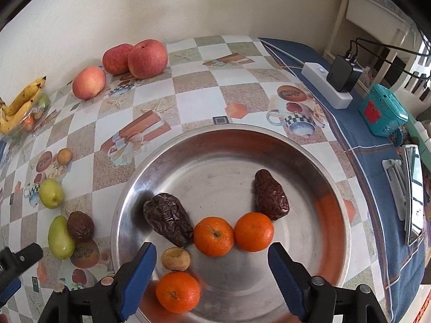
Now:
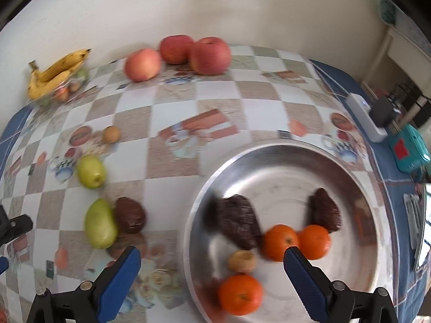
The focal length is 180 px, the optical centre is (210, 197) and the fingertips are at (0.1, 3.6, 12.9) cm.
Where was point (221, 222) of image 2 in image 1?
[148, 222]
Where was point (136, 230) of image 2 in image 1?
[86, 239]
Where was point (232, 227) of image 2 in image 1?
[158, 226]
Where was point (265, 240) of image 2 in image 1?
[194, 235]
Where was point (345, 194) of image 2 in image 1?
[296, 172]
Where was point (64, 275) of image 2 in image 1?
[46, 287]
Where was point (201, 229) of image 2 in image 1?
[134, 231]
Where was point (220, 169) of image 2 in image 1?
[141, 170]
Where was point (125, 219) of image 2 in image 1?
[75, 231]
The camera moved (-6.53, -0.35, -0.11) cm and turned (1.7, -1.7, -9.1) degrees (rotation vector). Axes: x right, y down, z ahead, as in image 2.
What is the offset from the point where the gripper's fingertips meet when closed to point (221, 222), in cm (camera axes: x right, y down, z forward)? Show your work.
Match in image 1: (148, 222)
Lens distortion: small
Without the rotation = (148, 222) rotated by (-1.7, 1.7, 9.1) degrees = (150, 218)
Parallax in x = 150 - 221 = -71 px
Pixels from centre = 150 - 210 = -60 px
Depth = (focal length × move right - pixels from centre × move ahead) / parallax = (180 × (-6.53) - (-60) × (-0.11)) / (-71) = (-1175.4 - 6.6) / (-71) = -1182 / (-71) = 16.6 cm
Right of the camera = (x - centre x) × depth / focal length = (221 - 210) × 16.6 / 180 = 1.0 cm
Down from the camera = (y - centre y) × depth / focal length = (222 - 197) × 16.6 / 180 = 2.3 cm
From the fingertips = (right, down, depth) - fingertips = (1.0, 2.3, 16.6) - (0.1, 3.6, 12.9) = (0.9, -1.3, 3.7) cm
Would the fingertips close on that exact spot? no
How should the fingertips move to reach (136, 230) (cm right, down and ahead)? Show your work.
Match in image 1: (86, 239)
Lens distortion: too large to triangulate
Depth by eye ≈ 16.0 cm
Right of the camera ≈ -7.1 cm
Down from the camera ≈ 3.1 cm
From the fingertips = (right, down, depth) - fingertips = (-7.1, 3.1, 16.0) - (0.1, 3.6, 12.9) = (-7.2, -0.5, 3.1) cm
Would the fingertips close on that exact spot? no
